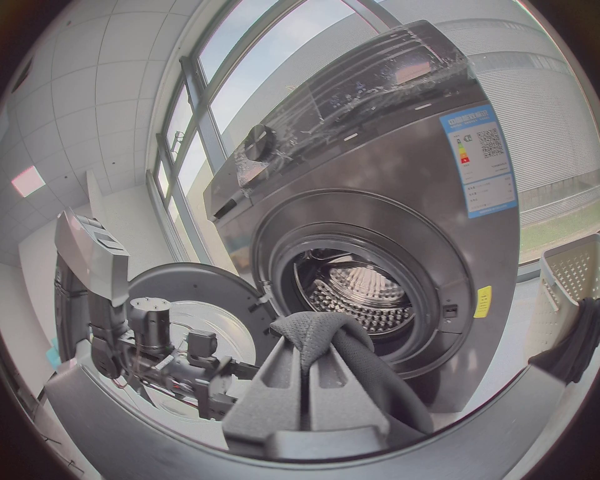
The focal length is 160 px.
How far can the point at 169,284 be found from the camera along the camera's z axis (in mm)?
289

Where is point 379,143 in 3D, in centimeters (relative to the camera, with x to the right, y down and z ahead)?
(8.8, -10.6, 15.3)

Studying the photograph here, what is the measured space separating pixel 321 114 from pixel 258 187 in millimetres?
157

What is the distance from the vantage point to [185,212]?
2239mm

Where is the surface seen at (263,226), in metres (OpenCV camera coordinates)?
(-0.072, -0.027, 0.319)

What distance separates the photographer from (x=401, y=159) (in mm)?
147

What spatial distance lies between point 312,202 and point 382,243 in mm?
116

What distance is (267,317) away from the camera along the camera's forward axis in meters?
0.391

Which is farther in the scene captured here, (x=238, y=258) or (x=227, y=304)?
(x=238, y=258)

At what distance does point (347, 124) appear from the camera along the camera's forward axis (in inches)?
6.23

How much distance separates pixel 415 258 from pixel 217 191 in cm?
41.7

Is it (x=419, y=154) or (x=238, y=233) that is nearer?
(x=419, y=154)

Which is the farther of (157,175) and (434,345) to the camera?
(157,175)

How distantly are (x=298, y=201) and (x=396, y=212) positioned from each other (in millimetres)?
141

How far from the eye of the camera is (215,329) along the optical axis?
30.4 cm

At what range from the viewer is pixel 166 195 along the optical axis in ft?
8.799

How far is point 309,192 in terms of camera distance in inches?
8.96

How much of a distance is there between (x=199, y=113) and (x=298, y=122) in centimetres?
177.2

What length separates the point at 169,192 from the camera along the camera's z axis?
95.66 inches

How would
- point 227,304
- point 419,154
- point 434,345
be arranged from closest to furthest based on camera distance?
point 419,154
point 434,345
point 227,304

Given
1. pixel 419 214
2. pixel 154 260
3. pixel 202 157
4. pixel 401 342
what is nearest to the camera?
pixel 419 214

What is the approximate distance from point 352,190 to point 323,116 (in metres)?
0.100

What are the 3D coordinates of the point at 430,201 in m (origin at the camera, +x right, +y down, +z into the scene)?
(0.144, -0.042, 0.147)
